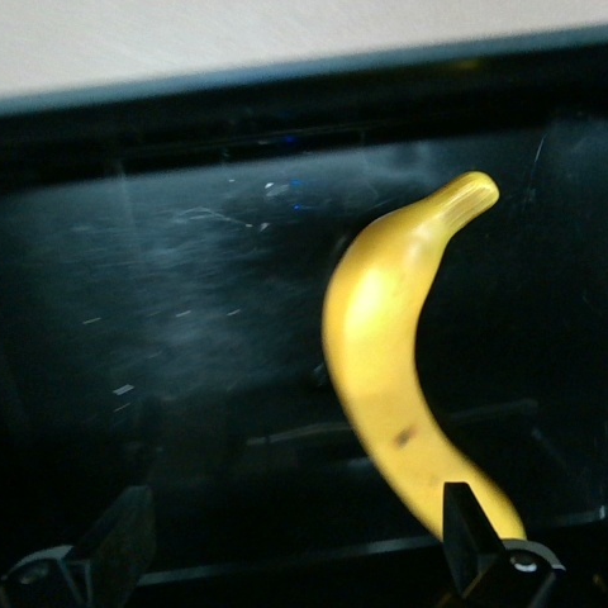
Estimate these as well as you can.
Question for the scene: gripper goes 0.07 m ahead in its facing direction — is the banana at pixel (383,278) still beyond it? No
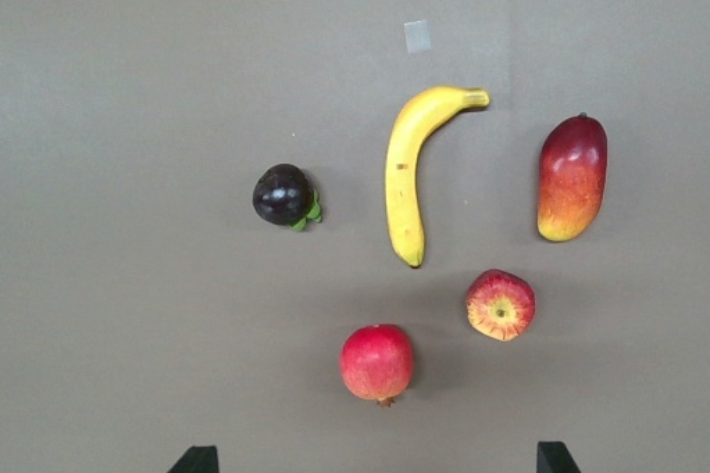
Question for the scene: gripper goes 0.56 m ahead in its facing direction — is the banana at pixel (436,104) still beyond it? No
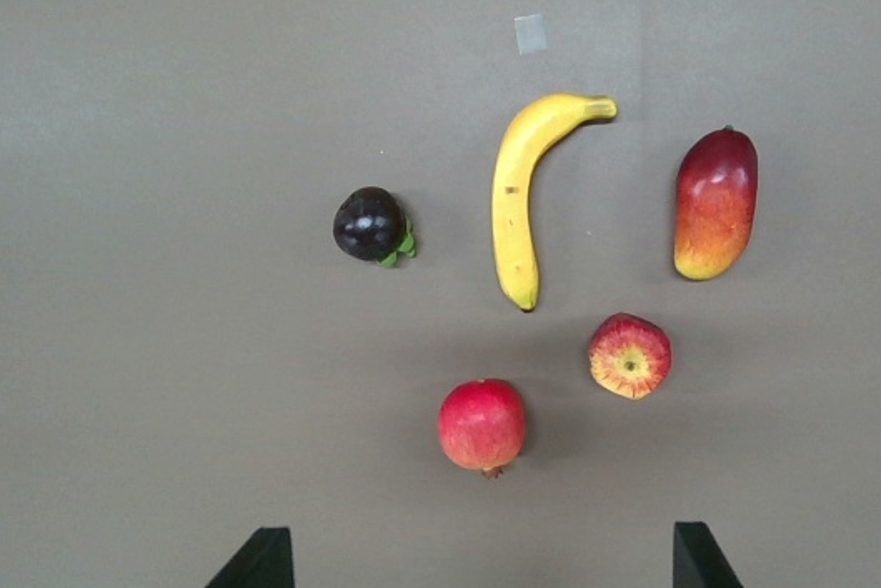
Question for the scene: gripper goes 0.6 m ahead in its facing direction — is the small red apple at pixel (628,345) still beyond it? No
